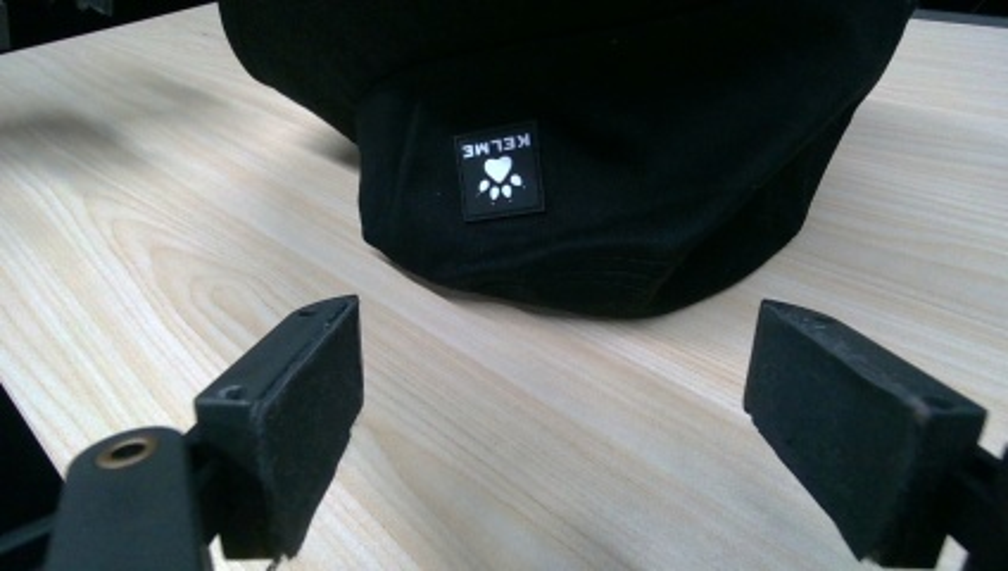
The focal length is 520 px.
Which 3D move takes the small square black label seen at <498, 151> to the black fabric hat seen at <597, 139>, stated as camera left/right, up/down and forward/back distances?
3 cm right / 0 cm up / 1 cm back
At a 1 cm opening, is the small square black label too wide for the gripper fingers?
yes
